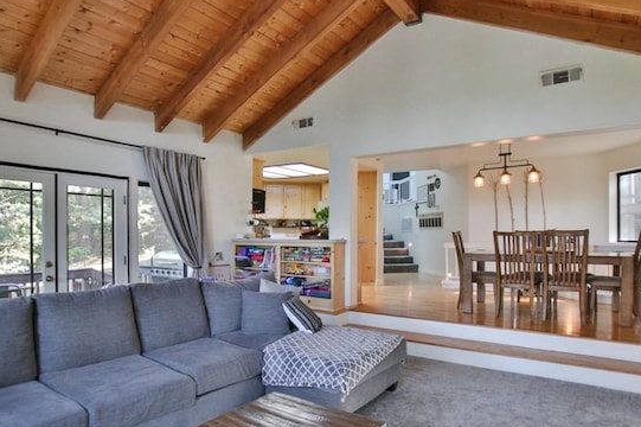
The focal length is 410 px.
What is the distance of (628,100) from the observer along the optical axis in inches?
143

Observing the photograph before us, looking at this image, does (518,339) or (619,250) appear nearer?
(518,339)

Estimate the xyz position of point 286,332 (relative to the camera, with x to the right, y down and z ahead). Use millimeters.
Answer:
(-285, 998, 3442)

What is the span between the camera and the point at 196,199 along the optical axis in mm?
5328

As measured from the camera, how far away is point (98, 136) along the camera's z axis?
4.55 metres

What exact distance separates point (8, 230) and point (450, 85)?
467cm

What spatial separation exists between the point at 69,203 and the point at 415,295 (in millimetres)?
4640

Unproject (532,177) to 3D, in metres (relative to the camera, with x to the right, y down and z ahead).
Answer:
(3.04, -0.52, 5.75)

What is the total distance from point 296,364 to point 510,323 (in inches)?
104

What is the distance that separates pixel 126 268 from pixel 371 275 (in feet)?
14.2

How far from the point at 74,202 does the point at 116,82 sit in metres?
1.30

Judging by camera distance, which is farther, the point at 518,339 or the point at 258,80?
the point at 258,80

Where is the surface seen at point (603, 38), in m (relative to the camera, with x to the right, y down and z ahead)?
(2.62, -1.62, 3.69)

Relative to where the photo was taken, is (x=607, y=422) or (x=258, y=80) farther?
(x=258, y=80)

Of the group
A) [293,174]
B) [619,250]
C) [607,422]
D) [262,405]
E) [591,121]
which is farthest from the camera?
[293,174]

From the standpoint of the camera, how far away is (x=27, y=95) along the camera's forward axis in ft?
12.9

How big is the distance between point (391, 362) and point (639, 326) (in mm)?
2867

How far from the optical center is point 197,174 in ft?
17.8

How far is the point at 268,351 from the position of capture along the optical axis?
9.75 ft

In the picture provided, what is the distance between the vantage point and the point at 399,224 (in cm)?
1143

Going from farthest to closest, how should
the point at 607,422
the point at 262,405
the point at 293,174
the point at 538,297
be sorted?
the point at 293,174
the point at 538,297
the point at 607,422
the point at 262,405

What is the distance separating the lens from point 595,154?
270 inches

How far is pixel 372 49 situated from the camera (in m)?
5.28
